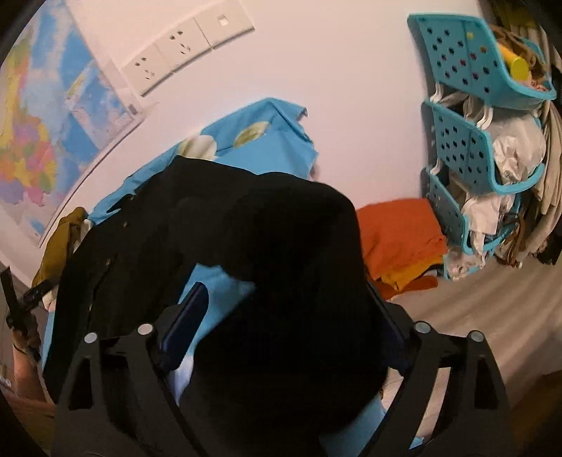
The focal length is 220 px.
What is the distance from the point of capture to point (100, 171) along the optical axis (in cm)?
41.9

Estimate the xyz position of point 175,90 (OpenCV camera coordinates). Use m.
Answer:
(-0.215, -0.271, 0.334)

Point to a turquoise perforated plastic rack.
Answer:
(467, 148)

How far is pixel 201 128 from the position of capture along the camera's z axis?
415 millimetres

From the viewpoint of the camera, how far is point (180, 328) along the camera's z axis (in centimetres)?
7.9

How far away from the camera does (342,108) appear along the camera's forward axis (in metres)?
0.428

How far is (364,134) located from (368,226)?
255mm

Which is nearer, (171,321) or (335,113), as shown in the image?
(171,321)

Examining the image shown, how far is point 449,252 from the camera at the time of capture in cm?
53.1

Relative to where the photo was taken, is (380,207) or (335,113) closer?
(335,113)

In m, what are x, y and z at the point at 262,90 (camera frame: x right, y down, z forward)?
(-0.043, -0.272, 0.376)

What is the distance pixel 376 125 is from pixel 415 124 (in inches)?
4.97

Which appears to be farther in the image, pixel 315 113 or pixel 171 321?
pixel 315 113

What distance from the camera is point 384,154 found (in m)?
0.535

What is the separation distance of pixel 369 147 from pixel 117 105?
61.9cm

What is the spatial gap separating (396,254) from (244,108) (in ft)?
1.673

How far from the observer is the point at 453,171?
0.393 meters

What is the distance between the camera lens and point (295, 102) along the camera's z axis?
1.334ft
